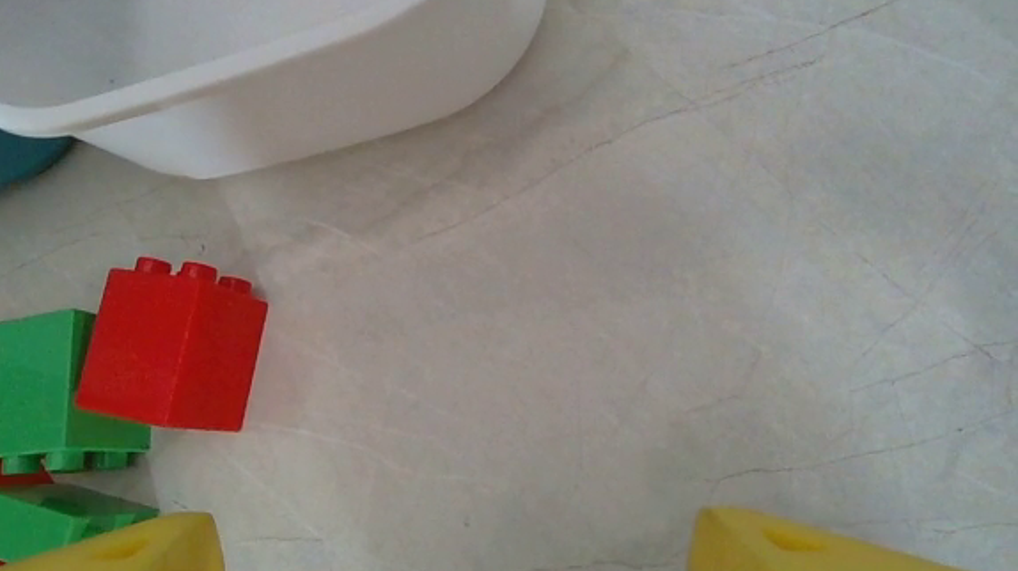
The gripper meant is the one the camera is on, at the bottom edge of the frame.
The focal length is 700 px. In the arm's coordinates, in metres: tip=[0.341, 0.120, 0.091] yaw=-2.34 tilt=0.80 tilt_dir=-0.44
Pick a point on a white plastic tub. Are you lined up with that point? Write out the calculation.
White plastic tub: at (125, 6)
Spot straight below the gripper: (559, 522)
Offset right in the image ~ -0.137 m
Offset up in the image ~ 0.167 m
Image right, in the arm's axes = (cos(yaw), sin(yaw)) = (cos(-2.34), sin(-2.34)) = (-0.696, -0.718)
Image up, in the arm's axes = (-sin(yaw), cos(yaw)) = (0.718, -0.696)
Move = offset right * image right + offset up * image up = -0.137 * (-0.696, -0.718) + 0.167 * (0.718, -0.696) = (0.215, -0.018) m
Goal = tip + move = (0.341, 0.120) + (0.215, -0.018) = (0.556, 0.102) m
Distance to move = sqrt(0.215**2 + (-0.018)**2) = 0.216 m
Lined up (within 0.02 m)? 0.216 >= 0.02, so no
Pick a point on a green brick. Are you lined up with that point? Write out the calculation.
Green brick: at (31, 428)
Spot straight below the gripper: (559, 522)
Offset right in the image ~ -0.135 m
Offset up in the image ~ 0.024 m
Image right, in the arm's axes = (cos(yaw), sin(yaw)) = (cos(-2.34), sin(-2.34)) = (-0.696, -0.718)
Image up, in the arm's axes = (-sin(yaw), cos(yaw)) = (0.718, -0.696)
Move = offset right * image right + offset up * image up = -0.135 * (-0.696, -0.718) + 0.024 * (0.718, -0.696) = (0.111, 0.080) m
Goal = tip + move = (0.341, 0.120) + (0.111, 0.080) = (0.452, 0.200) m
Distance to move = sqrt(0.111**2 + 0.080**2) = 0.137 m
Lined up (within 0.02 m)? 0.137 >= 0.02, so no
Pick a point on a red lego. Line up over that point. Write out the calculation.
Red lego: at (176, 339)
Spot straight below the gripper: (559, 522)
Offset right in the image ~ -0.088 m
Offset up in the image ~ 0.044 m
Image right, in the arm's axes = (cos(yaw), sin(yaw)) = (cos(-2.34), sin(-2.34)) = (-0.696, -0.718)
Image up, in the arm's axes = (-sin(yaw), cos(yaw)) = (0.718, -0.696)
Move = offset right * image right + offset up * image up = -0.088 * (-0.696, -0.718) + 0.044 * (0.718, -0.696) = (0.093, 0.033) m
Goal = tip + move = (0.341, 0.120) + (0.093, 0.033) = (0.434, 0.153) m
Distance to move = sqrt(0.093**2 + 0.033**2) = 0.099 m
Lined up already (within 0.02 m)? 0.099 >= 0.02, so no
